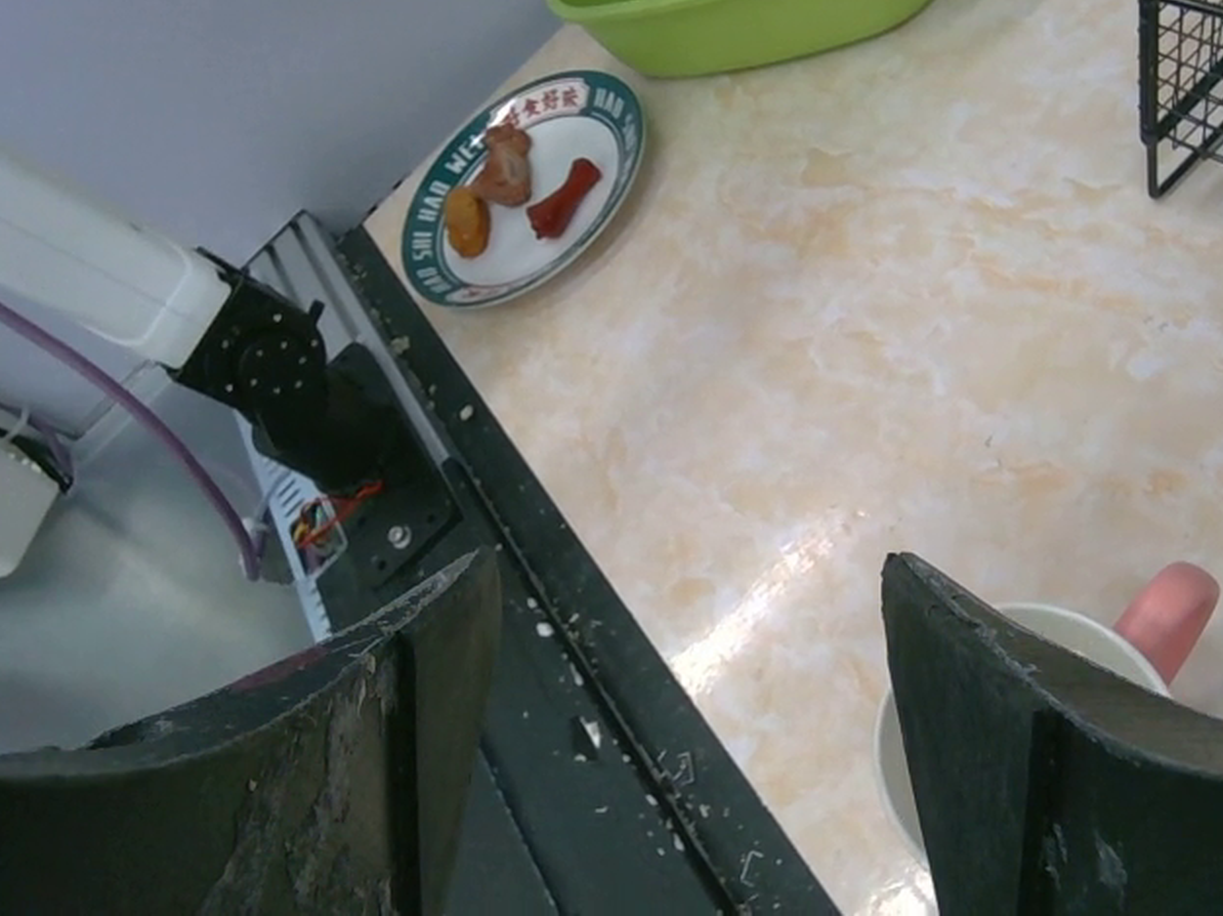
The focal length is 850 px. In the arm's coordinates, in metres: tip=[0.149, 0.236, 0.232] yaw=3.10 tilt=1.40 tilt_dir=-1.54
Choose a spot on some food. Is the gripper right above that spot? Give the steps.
Food: at (555, 211)
Spot straight below the gripper: (942, 767)
Gap right in the picture ≈ -0.197 m
Gap up in the picture ≈ 0.353 m
Picture right, in the arm's axes = (cos(yaw), sin(yaw)) = (cos(3.10), sin(3.10)) = (-0.999, 0.042)
Picture up, in the arm's axes = (-sin(yaw), cos(yaw)) = (-0.042, -0.999)
Move = gap right × picture right + gap up × picture up = -0.197 × (-0.999, 0.042) + 0.353 × (-0.042, -0.999) = (0.182, -0.361) m
New position = tip + move = (0.149, 0.236) + (0.182, -0.361) = (0.331, -0.125) m
Length of the move = √(0.182² + (-0.361)²) = 0.404 m
Lined up (within 0.02 m)? 0.404 ≥ 0.02, so no
